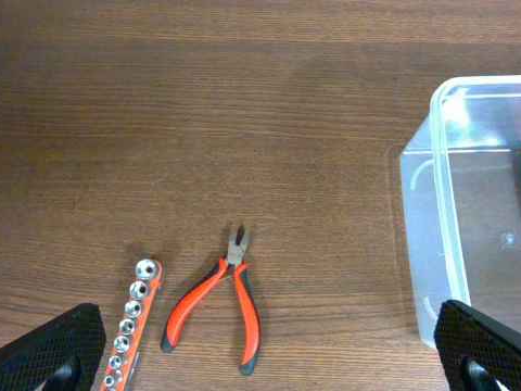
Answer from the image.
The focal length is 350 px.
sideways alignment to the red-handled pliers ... left 0.032 metres
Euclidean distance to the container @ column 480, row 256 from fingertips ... 0.261 metres
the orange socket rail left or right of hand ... left
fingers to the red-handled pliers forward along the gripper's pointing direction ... 0.160 metres
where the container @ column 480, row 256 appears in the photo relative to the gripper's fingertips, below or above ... above
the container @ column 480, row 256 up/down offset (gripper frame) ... down 0.101 metres
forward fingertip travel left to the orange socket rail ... 0.110 metres
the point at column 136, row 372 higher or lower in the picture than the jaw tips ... lower
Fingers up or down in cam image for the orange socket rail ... down
